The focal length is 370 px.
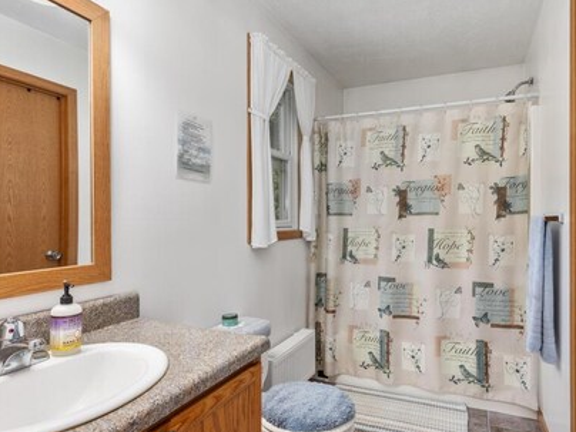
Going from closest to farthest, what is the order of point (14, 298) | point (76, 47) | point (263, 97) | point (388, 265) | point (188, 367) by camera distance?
point (188, 367), point (14, 298), point (76, 47), point (263, 97), point (388, 265)

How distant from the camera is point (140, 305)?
1.38 meters

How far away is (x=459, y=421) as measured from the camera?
2.04 meters

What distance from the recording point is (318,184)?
274 cm

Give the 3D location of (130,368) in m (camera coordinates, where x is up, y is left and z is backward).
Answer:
(-0.39, 0.39, -0.95)

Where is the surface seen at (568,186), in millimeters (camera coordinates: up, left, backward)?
(119, -1125, -1412)

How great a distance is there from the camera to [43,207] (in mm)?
1150

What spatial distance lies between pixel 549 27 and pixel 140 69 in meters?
1.92

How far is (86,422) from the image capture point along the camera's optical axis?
644mm

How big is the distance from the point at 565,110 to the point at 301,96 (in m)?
1.51

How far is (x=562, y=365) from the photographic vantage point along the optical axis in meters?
1.49

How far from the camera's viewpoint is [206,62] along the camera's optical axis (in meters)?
1.74

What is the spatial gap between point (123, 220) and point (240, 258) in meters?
0.71

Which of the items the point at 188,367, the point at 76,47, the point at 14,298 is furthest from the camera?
the point at 76,47

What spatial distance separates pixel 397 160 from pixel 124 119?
1.71m

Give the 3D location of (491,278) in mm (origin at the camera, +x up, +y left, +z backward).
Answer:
(-385, -1246, -2163)

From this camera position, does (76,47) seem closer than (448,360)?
Yes

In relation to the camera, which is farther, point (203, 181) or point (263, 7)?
point (263, 7)

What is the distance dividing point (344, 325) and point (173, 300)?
145cm

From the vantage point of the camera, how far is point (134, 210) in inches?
54.7

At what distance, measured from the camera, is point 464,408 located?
7.13ft

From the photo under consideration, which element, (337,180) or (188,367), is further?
(337,180)

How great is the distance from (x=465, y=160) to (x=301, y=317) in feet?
4.93
